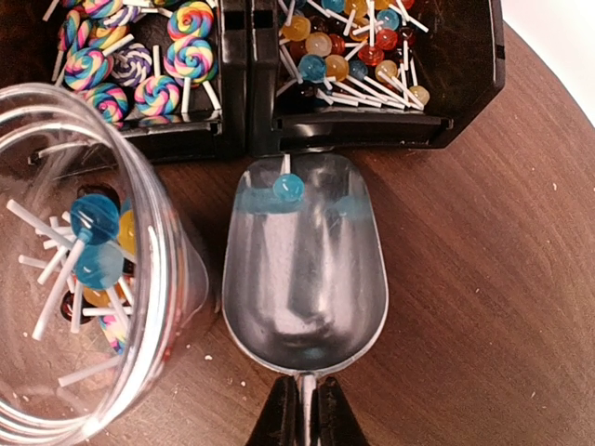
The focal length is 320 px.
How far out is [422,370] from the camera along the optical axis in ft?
0.516

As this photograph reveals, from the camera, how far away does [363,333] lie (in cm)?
10.2

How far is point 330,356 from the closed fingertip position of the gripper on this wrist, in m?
0.014

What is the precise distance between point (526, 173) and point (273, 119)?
205 mm

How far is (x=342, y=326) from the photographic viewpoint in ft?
0.360

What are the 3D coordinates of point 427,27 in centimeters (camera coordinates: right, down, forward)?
(7.6, -11.7, 15.6)

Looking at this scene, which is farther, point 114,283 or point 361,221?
point 361,221

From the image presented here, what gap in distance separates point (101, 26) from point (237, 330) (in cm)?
18.3

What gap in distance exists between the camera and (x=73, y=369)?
12.4cm

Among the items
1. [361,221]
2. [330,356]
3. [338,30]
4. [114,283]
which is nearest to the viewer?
[114,283]

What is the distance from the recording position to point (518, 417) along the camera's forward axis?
0.525 ft

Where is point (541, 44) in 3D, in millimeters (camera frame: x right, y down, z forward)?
(285, -211, 259)

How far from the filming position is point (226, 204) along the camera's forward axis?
6.26 inches

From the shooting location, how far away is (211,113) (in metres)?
0.149

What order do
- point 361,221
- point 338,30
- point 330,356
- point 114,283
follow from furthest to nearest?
point 338,30 → point 361,221 → point 330,356 → point 114,283

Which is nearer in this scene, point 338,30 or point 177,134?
point 177,134

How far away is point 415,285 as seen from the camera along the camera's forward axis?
168 mm

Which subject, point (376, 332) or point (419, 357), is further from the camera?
point (419, 357)

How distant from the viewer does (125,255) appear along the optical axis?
0.079 metres

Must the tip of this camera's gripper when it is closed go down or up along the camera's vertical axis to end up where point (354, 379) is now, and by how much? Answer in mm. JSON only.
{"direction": "down", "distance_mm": 29}

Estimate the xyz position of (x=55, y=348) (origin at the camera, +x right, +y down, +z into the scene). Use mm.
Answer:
(-134, 69, 124)

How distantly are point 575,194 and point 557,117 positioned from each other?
0.276 ft

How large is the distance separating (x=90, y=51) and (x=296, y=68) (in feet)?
0.389

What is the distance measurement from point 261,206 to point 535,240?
204 millimetres

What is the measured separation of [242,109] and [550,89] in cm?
33.3

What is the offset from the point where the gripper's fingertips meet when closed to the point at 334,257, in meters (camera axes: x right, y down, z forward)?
(0.011, -0.040, 0.034)

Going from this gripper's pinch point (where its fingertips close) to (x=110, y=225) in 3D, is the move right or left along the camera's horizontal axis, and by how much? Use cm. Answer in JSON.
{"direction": "left", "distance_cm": 5.3}
